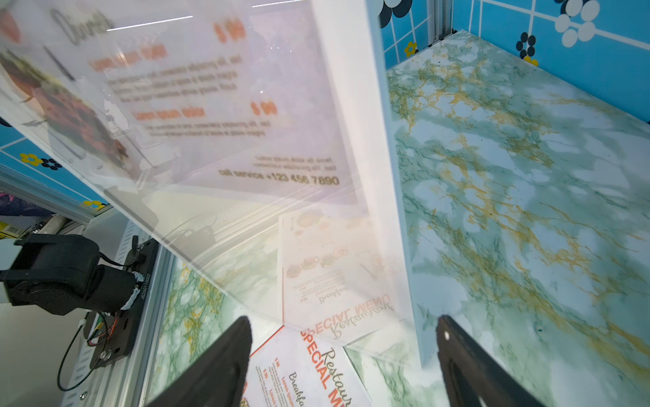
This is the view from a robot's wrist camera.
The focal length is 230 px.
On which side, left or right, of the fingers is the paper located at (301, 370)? Left
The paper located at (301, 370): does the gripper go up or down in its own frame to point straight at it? Down
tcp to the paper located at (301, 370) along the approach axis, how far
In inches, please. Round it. 3 in
